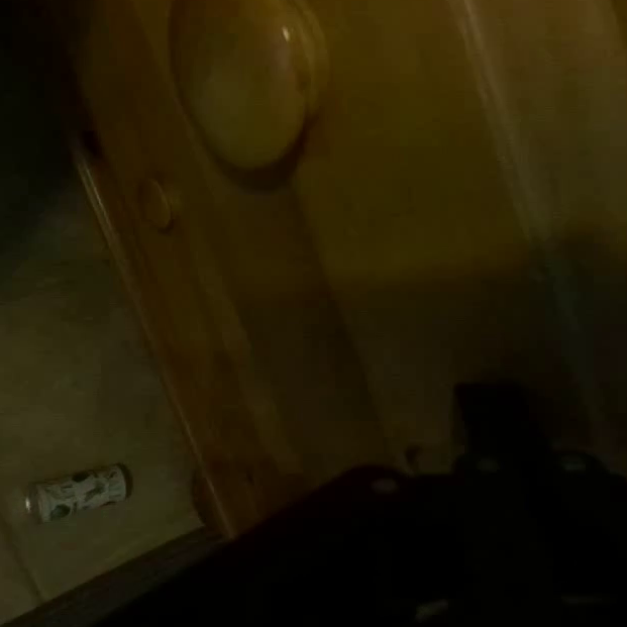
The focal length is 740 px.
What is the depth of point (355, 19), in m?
0.162
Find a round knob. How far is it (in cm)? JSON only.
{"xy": [245, 74], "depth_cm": 17.3}
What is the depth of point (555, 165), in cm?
15.4
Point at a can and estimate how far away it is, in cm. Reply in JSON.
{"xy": [79, 493], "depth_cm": 77.3}
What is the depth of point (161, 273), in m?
0.699
